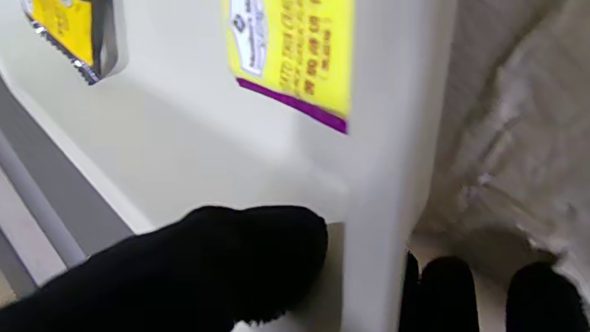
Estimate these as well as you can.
Could you estimate how far pixel (x=560, y=221) is from the camera? [inches] Round it. Write numbers in words.
four inches
Length of the straight line joining pixel (x=574, y=88) and pixel (x=476, y=141)? [inches] Round it. Write numbers in words.
one inch
Distance, pixel (x=494, y=88) to pixel (x=464, y=247)? [inches] Round it. Write numbers in words.
two inches
